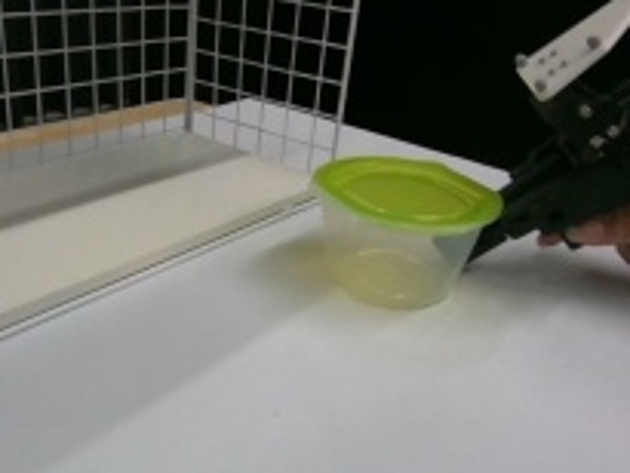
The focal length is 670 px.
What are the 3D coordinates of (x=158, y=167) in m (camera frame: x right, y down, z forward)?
(-0.121, -0.053, 0.505)

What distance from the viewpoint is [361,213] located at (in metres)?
0.365

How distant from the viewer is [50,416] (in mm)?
267

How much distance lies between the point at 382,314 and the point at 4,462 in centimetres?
21.5

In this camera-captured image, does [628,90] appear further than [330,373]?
Yes

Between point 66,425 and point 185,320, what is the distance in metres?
0.096

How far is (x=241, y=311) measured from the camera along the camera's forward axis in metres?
0.363

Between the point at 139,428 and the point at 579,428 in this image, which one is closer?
the point at 139,428

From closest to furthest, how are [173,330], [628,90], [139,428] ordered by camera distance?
1. [139,428]
2. [173,330]
3. [628,90]

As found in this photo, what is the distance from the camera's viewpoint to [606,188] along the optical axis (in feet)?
1.273

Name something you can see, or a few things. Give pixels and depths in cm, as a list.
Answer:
- translucent yellow-green lid (407, 188): 43.8 cm

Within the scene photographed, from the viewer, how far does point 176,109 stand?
717 millimetres

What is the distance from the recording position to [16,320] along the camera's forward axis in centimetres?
31.3

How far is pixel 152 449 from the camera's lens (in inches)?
10.16

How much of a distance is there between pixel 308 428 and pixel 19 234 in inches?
8.24

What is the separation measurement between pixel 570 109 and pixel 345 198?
0.129 m

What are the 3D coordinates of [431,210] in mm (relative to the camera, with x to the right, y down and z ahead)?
(71, -16, 425)

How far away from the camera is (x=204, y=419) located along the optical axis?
0.916 ft
